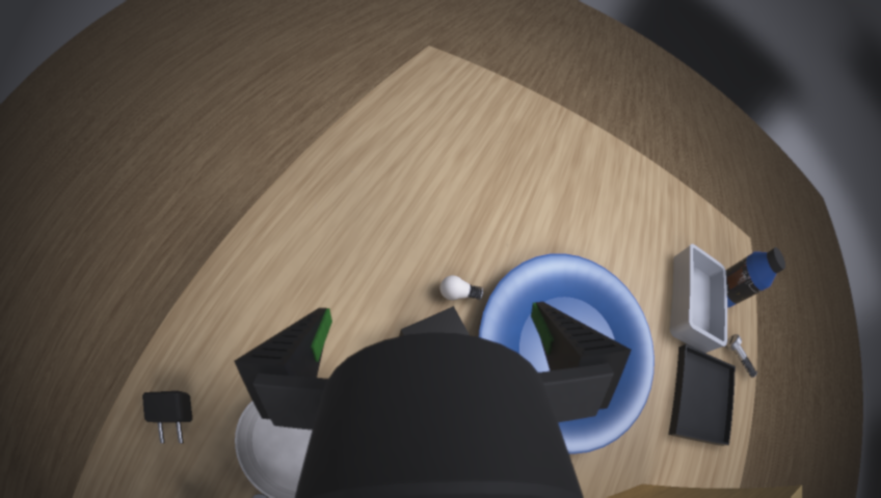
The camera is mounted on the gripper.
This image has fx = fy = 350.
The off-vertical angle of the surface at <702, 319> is 90°.
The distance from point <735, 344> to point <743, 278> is 8.3 centimetres.
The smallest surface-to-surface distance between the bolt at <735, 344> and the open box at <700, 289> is 3.3 centimetres.
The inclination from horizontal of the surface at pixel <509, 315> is 17°.
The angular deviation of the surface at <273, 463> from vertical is 90°.
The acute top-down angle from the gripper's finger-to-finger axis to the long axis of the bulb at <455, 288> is 10°.
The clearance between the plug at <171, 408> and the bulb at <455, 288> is 22.7 centimetres.
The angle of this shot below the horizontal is 60°.
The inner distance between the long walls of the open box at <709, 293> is 6.3 centimetres.
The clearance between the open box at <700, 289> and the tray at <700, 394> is 0.6 centimetres.
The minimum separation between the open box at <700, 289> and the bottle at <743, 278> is 1.1 centimetres.
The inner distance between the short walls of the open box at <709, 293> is 10.5 centimetres.
